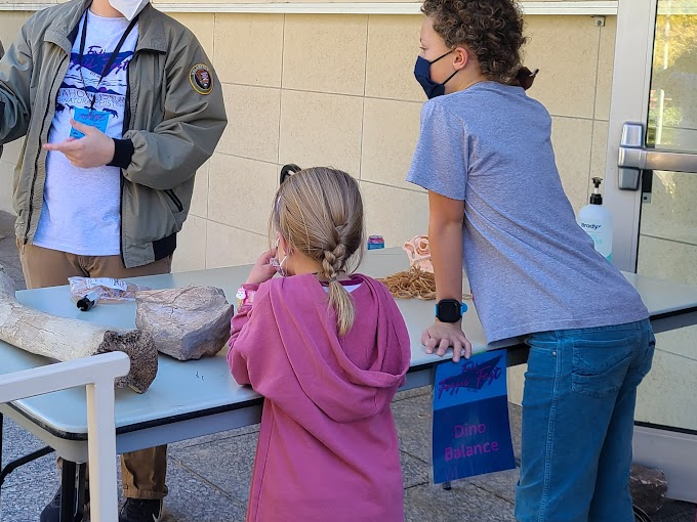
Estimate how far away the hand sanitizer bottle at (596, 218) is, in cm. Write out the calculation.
Edges: (592, 178), (611, 253)
Real span ≈ 27.5 cm
Span in the image = sqrt((611 - 592)^2 + (253 - 178)^2) = 77 px
Focal length ≈ 970 px
Depth = focal length * real span / span in the image = 970 * 27.5 / 77 = 346.4 cm
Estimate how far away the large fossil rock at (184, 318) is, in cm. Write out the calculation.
Edges: (134, 322), (230, 322)
Real span ≈ 22.8 cm
Span in the image = 230 - 134 = 96 px
Depth = focal length * real span / span in the image = 970 * 22.8 / 96 = 230.4 cm
